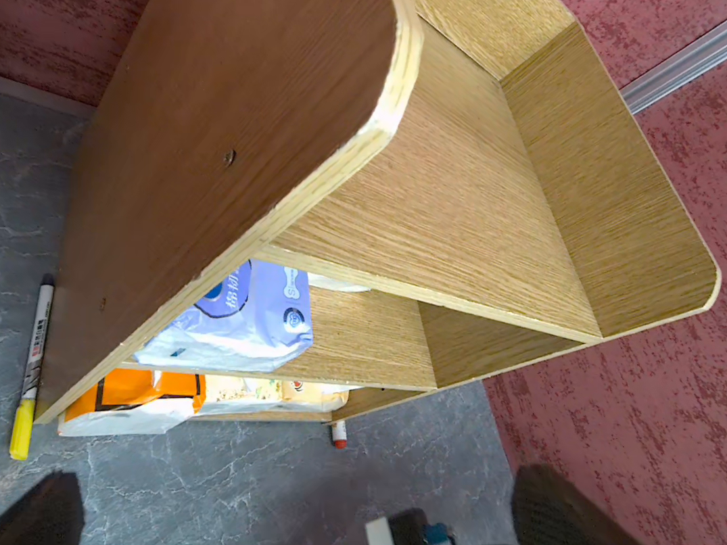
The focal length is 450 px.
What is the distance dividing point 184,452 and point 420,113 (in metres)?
0.35

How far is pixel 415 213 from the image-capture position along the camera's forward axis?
24.5cm

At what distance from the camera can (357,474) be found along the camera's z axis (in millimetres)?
570

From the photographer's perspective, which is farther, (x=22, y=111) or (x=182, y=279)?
(x=22, y=111)

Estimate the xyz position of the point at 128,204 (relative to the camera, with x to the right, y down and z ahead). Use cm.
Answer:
(-14.6, -3.9, 26.1)

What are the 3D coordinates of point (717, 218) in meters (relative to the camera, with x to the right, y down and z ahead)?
(0.489, -0.075, 0.714)

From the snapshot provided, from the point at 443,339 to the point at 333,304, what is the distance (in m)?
0.12

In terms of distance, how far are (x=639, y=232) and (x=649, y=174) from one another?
42 mm

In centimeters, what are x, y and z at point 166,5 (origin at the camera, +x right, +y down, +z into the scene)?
(-13.3, -16.9, 27.9)

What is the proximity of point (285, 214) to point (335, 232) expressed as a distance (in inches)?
1.89

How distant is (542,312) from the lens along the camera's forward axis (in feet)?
1.02

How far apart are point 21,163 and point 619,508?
90.1 centimetres

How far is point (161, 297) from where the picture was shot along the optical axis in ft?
0.64

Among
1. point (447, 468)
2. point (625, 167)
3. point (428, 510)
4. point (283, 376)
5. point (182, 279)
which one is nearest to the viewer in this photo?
point (182, 279)

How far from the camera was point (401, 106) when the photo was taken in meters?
0.12

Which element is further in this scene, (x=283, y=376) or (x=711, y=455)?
(x=711, y=455)

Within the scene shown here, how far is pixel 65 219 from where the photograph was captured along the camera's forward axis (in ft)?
1.34

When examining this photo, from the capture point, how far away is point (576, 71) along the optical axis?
0.41 meters

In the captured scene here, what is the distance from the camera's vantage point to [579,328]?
13.76 inches

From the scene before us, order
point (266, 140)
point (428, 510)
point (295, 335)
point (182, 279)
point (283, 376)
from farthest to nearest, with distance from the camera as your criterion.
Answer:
point (428, 510)
point (283, 376)
point (295, 335)
point (182, 279)
point (266, 140)

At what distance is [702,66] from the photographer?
28.56 inches

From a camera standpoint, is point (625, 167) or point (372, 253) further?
point (625, 167)

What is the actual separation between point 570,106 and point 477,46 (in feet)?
0.31
